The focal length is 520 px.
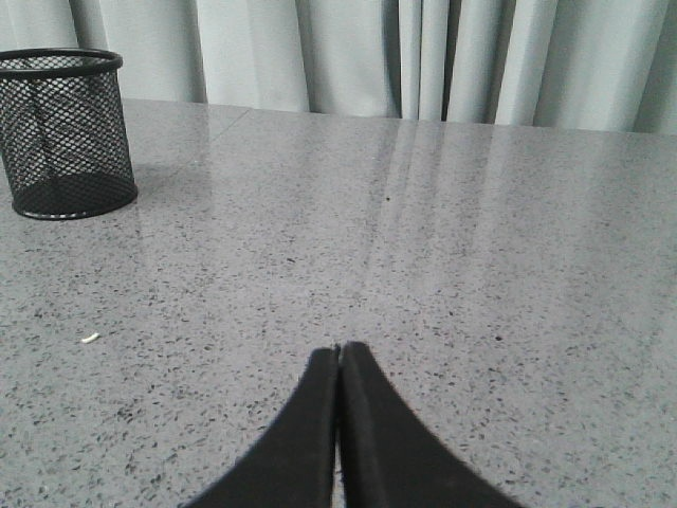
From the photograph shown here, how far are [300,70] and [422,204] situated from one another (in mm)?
314

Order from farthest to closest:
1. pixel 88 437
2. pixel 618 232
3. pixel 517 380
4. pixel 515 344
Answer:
pixel 618 232 > pixel 515 344 > pixel 517 380 > pixel 88 437

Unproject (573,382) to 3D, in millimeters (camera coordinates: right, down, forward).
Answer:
(101, 61, 228)

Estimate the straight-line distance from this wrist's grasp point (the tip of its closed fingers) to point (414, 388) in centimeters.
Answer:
11.2

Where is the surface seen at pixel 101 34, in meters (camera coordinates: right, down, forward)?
(-0.297, -0.256, 0.643)

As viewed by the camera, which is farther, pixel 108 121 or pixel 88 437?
pixel 108 121

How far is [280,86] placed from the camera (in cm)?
62.5

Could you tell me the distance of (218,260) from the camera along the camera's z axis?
1.015 feet

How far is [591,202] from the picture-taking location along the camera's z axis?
0.41 meters

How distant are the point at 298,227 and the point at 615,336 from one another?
0.652 ft

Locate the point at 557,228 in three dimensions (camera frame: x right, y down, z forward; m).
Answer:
(0.152, -0.010, 0.367)

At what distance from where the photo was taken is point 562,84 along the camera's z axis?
62.2cm

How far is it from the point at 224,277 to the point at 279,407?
0.10 metres

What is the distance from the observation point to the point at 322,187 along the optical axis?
0.42m

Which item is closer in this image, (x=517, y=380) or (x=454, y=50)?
(x=517, y=380)

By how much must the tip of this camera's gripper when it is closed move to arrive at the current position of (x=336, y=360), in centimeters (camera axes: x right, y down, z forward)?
(-0.2, -0.8, -1.4)

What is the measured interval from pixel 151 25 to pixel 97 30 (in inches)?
3.16

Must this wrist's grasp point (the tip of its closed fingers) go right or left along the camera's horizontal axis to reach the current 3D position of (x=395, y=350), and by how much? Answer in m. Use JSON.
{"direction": "right", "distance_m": 0.024}

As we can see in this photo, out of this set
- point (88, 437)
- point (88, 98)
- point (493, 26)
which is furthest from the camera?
point (493, 26)

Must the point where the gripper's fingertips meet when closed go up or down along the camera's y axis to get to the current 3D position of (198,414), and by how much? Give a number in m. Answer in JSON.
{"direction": "down", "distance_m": 0.035}

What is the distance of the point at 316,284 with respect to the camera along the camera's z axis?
29.0 cm

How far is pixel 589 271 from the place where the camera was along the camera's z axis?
31.4cm

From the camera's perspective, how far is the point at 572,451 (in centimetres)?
19.6

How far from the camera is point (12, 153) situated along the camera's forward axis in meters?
0.33

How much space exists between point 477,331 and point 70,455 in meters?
0.18

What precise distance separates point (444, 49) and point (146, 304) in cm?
47.8

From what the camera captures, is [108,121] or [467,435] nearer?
[467,435]
